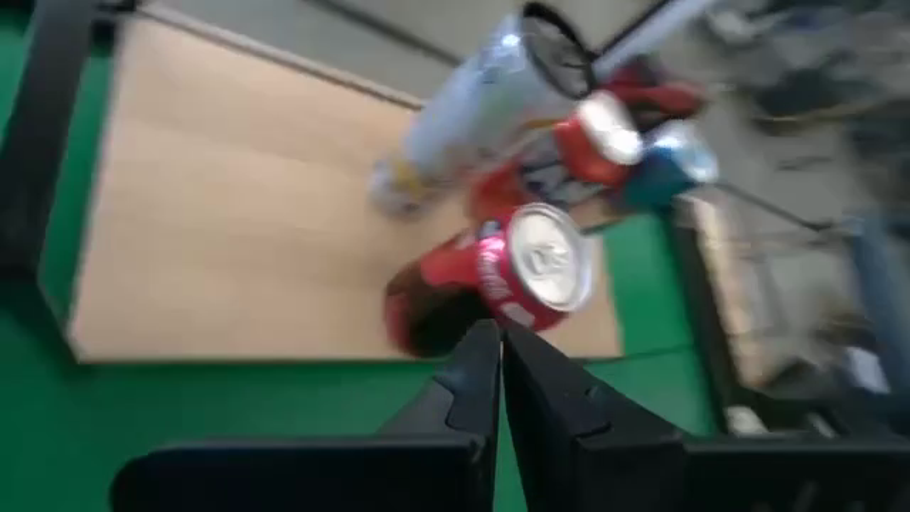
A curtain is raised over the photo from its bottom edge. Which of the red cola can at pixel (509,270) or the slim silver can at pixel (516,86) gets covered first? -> the red cola can
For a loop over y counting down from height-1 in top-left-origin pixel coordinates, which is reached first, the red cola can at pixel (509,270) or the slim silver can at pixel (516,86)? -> the red cola can
